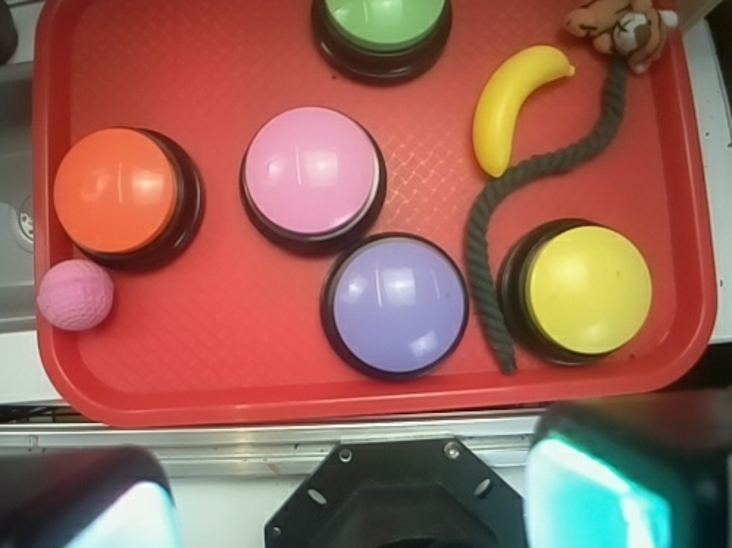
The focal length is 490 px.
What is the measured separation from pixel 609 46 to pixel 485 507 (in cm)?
30.1

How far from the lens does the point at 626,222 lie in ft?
1.040

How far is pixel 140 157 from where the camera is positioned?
0.288 meters

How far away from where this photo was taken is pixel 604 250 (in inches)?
10.91

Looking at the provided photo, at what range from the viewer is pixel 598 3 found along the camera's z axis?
0.308m

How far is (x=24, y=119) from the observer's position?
338 millimetres

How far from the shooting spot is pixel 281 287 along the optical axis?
12.35 inches

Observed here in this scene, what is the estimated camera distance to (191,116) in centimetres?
32.3

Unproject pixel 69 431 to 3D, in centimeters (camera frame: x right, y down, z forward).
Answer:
(-20.2, 10.6, 31.2)

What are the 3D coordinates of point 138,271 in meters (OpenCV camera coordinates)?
(-0.149, -0.002, 0.314)

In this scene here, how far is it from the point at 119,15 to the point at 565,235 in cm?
33.1

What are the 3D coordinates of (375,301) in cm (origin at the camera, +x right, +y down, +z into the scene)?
(0.6, 1.6, 28.3)

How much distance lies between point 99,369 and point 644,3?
422mm

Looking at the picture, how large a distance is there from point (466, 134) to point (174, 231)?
19.6cm

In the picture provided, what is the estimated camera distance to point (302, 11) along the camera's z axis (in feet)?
1.083

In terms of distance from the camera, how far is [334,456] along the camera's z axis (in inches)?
11.59

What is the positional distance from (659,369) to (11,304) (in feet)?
1.446

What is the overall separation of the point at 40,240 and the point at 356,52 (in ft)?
0.774
